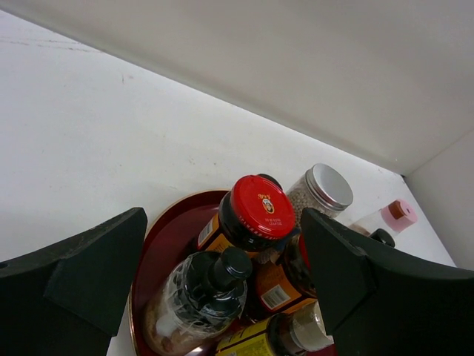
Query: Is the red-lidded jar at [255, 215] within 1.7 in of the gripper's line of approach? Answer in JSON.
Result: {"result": false}
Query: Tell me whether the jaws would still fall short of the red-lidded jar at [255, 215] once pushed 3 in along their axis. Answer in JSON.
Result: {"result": false}
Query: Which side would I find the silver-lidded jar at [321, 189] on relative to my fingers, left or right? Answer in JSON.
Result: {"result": "right"}
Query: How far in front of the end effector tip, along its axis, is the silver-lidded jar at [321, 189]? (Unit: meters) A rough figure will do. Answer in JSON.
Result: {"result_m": 0.10}
